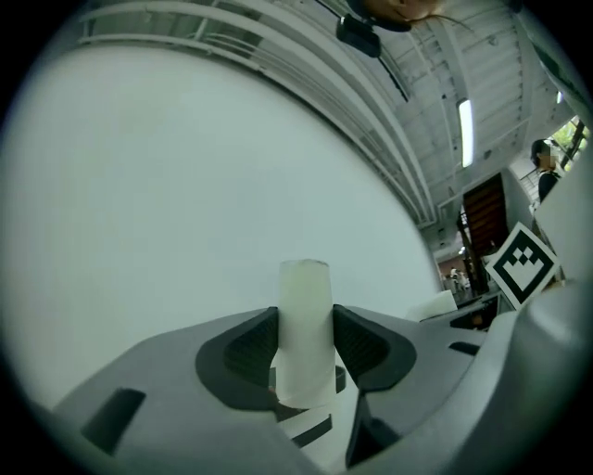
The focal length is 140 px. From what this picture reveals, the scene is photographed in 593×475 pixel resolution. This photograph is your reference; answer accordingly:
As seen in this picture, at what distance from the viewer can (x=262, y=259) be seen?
21.6 cm

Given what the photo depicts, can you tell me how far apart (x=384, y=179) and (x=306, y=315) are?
6.652 ft

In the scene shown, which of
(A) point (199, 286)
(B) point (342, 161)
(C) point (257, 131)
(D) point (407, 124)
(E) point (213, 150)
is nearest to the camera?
(A) point (199, 286)

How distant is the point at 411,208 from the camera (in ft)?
7.17

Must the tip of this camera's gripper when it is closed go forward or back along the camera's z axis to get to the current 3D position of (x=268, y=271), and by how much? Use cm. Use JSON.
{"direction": "forward", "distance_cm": 10.4}

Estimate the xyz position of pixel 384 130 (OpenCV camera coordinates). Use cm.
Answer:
(81.2, -102.1, 101.9)

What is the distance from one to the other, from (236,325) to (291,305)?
43 millimetres

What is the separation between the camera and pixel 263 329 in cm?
8.4

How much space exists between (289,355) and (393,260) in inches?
26.19

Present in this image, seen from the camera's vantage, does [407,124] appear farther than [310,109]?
Yes

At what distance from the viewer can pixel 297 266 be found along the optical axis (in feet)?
0.35

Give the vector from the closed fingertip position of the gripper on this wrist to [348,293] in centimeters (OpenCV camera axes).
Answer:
(10.9, 7.9, 19.5)

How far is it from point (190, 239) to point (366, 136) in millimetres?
1693

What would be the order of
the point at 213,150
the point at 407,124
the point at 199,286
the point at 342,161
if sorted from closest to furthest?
the point at 199,286 → the point at 213,150 → the point at 342,161 → the point at 407,124

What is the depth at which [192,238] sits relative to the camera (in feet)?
0.54

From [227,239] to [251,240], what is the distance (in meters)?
0.04

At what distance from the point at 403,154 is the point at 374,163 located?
0.46 metres

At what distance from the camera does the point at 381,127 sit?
1.00 meters

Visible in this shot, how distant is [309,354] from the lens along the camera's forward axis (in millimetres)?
90

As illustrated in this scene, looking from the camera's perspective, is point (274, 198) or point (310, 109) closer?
point (274, 198)

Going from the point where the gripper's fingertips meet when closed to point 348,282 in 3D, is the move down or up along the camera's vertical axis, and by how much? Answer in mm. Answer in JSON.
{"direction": "down", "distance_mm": 57}

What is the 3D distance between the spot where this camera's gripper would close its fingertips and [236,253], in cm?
13.4

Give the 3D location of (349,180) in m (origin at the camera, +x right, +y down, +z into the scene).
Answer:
(0.244, -0.273, 0.623)

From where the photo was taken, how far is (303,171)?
1.316ft

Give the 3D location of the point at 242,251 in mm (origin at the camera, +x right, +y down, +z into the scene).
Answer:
(-85, 22, 201)

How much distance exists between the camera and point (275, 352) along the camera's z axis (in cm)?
9.8

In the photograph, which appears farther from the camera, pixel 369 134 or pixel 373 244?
pixel 369 134
